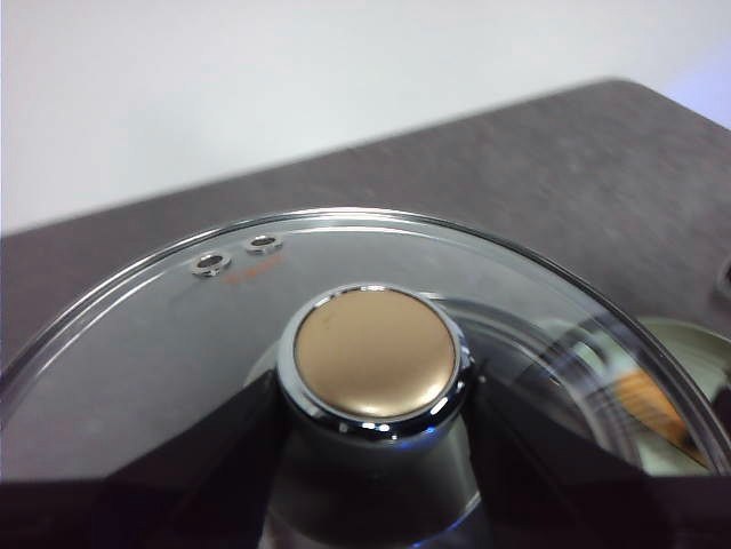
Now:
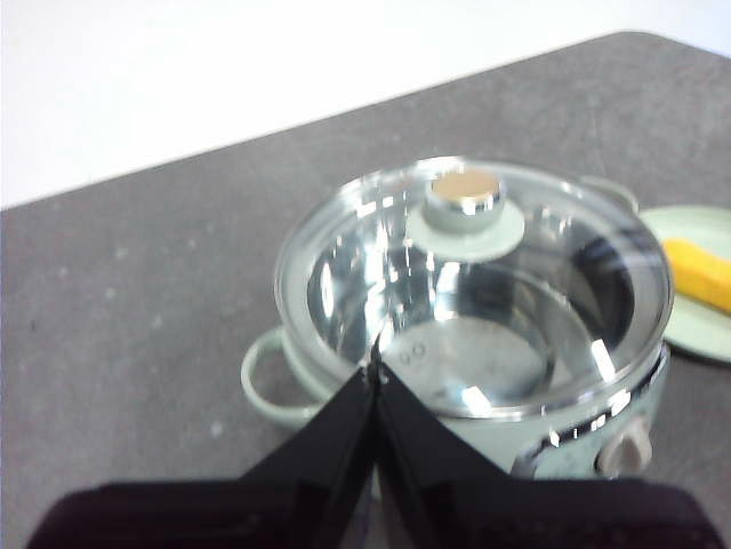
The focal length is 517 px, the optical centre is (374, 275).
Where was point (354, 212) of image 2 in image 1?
hidden
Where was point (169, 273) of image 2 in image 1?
hidden
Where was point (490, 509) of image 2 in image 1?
on the gripper
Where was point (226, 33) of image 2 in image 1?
[194, 73]
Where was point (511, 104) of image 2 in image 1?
[491, 161]
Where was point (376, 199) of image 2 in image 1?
hidden
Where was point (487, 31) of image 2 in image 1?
[472, 75]
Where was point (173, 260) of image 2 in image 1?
hidden
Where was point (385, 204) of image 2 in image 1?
hidden
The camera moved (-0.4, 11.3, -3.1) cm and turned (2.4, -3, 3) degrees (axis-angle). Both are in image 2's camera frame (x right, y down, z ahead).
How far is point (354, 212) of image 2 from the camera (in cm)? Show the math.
Same point in image 1: hidden, so can't triangulate
Estimated depth: about 39.9 cm
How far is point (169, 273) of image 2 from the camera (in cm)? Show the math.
Same point in image 1: hidden, so can't triangulate
Estimated depth: about 57.6 cm
